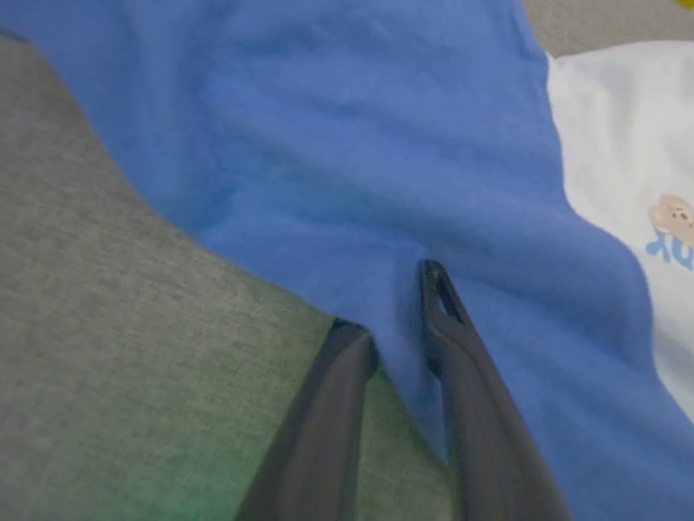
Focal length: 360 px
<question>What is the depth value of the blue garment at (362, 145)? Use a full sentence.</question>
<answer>From the lens, the blue garment at (362, 145) is about 10.6 centimetres away.</answer>
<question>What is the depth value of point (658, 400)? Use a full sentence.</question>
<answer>From the lens, point (658, 400) is about 9.2 centimetres away.</answer>
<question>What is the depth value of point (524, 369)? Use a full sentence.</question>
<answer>From the lens, point (524, 369) is about 9.4 centimetres away.</answer>
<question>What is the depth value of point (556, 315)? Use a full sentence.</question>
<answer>From the lens, point (556, 315) is about 9.9 centimetres away.</answer>
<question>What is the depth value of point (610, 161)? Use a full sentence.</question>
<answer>From the lens, point (610, 161) is about 12.2 centimetres away.</answer>
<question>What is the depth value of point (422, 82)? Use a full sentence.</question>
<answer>From the lens, point (422, 82) is about 11.8 centimetres away.</answer>
